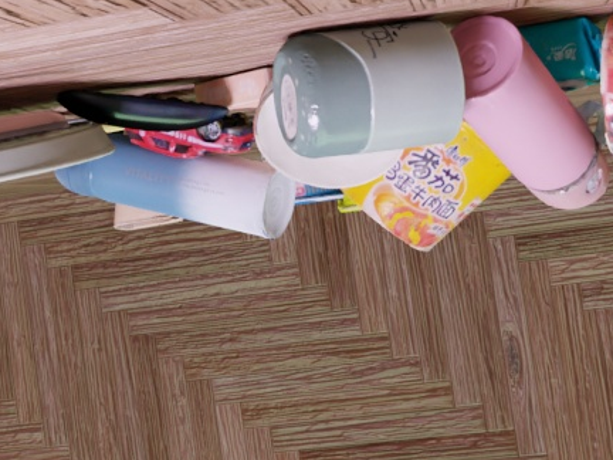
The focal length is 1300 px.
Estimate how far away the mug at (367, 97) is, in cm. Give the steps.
Edges: (272, 102), (465, 82)
Physical size across the line of sight ≈ 12.7 cm
Size in pixels = sqrt((465 - 272)^2 + (102 - 82)^2) = 194 px
Depth = focal length * physical size / size in pixels = 1300 * 12.7 / 194 = 85.1 cm
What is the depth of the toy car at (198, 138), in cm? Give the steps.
Edges: (125, 136), (253, 123)
Physical size across the line of sight ≈ 10.8 cm
Size in pixels = sqrt((253 - 125)^2 + (136 - 123)^2) = 129 px
Depth = focal length * physical size / size in pixels = 1300 * 10.8 / 129 = 108.8 cm
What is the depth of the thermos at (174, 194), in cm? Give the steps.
Edges: (58, 170), (290, 221)
Physical size across the line of sight ≈ 20.9 cm
Size in pixels = sqrt((290 - 58)^2 + (221 - 170)^2) = 238 px
Depth = focal length * physical size / size in pixels = 1300 * 20.9 / 238 = 114.2 cm
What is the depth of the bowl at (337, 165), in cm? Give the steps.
Edges: (259, 104), (393, 166)
Physical size across the line of sight ≈ 11.1 cm
Size in pixels = sqrt((393 - 259)^2 + (166 - 104)^2) = 148 px
Depth = focal length * physical size / size in pixels = 1300 * 11.1 / 148 = 97.5 cm
